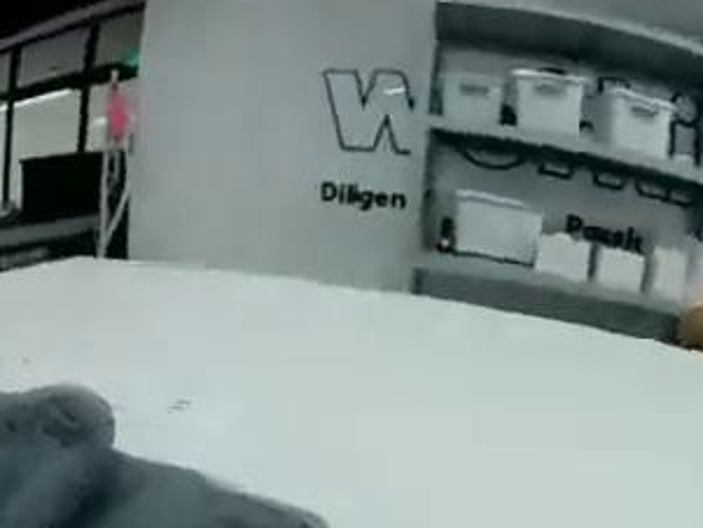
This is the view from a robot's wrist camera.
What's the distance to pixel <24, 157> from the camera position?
Roughly 3576 mm from the viewpoint.
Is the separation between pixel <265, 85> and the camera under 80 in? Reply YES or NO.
NO
